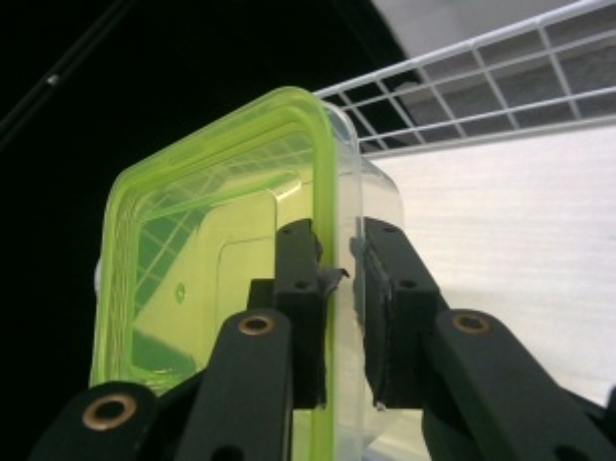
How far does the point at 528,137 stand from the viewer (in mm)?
195

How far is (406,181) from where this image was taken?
8.99 inches

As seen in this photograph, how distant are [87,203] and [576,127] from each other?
1.156m

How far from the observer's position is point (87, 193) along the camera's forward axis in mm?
1112

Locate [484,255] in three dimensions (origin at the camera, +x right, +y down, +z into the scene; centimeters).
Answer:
(6.9, 1.0, 17.2)

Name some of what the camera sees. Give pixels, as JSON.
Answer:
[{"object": "container", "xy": [205, 261]}]

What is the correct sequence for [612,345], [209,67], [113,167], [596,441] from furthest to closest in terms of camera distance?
[209,67], [113,167], [612,345], [596,441]

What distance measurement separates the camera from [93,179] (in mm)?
1121

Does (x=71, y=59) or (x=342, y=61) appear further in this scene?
(x=342, y=61)

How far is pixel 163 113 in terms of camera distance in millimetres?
1244

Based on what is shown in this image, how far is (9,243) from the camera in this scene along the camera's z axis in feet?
3.266

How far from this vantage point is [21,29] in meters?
0.994

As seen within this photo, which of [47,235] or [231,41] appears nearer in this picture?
[47,235]

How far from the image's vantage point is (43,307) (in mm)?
1057

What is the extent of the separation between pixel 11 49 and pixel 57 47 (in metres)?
0.100

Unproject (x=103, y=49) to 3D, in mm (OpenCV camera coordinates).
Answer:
(-531, -472, 1112)

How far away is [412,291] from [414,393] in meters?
0.019
